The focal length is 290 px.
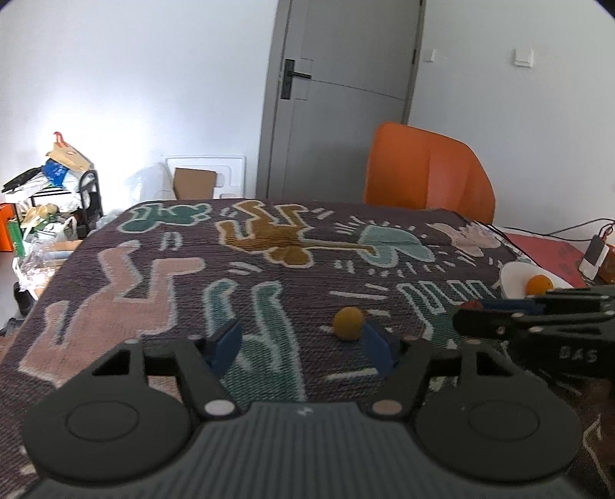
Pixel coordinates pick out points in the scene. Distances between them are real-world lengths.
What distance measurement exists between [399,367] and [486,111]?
4.494ft

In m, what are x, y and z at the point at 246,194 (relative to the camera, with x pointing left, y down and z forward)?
(0.343, -0.370, 1.639)

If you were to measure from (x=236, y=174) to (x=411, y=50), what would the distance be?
1.340 m

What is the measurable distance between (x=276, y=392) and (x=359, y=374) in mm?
62

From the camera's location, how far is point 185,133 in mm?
1384

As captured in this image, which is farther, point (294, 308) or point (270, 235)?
point (270, 235)

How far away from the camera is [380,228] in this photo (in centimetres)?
40.3

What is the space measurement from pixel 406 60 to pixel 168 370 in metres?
1.913

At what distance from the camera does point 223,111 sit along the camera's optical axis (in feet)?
4.492

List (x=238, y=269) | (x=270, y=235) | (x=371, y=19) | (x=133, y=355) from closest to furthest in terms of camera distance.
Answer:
1. (x=133, y=355)
2. (x=238, y=269)
3. (x=270, y=235)
4. (x=371, y=19)

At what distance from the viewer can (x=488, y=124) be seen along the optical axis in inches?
38.19

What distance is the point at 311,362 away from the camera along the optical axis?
0.646 feet

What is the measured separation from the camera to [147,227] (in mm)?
327

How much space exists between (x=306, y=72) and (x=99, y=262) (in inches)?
59.19

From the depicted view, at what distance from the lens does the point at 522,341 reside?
111mm

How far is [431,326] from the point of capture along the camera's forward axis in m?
0.245

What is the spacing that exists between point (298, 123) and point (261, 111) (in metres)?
0.222

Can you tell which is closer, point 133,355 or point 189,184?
point 133,355

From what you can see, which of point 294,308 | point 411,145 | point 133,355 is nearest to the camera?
point 133,355

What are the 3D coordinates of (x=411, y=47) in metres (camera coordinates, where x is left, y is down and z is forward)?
(-0.666, -1.299, 1.322)

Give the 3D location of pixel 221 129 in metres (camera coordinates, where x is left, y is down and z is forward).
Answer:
(0.454, -0.699, 1.421)

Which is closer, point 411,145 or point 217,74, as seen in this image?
point 411,145

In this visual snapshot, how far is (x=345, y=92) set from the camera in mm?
1437
